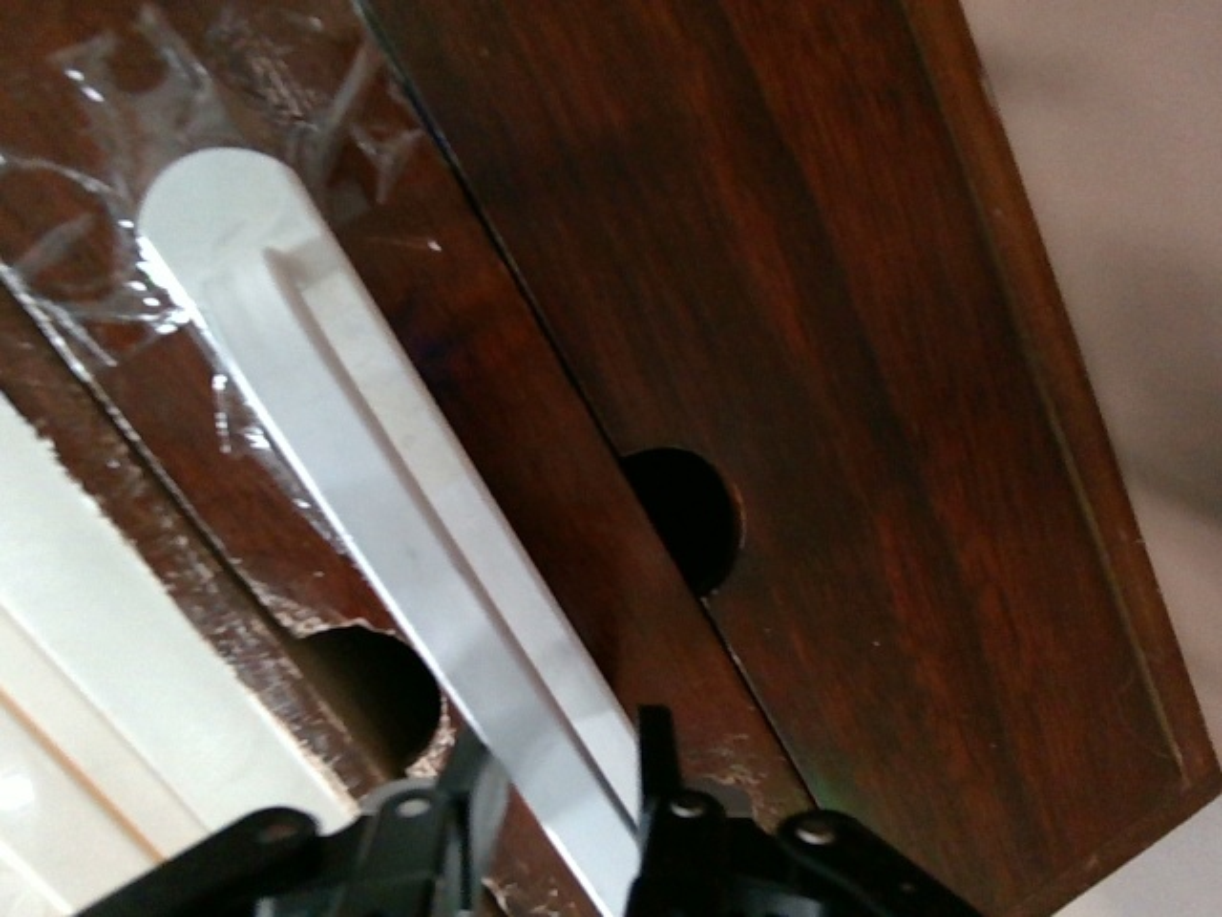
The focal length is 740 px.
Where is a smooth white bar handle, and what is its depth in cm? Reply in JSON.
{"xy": [235, 234], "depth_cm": 12.2}
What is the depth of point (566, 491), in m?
0.17
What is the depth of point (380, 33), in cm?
14.1
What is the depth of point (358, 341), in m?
0.13
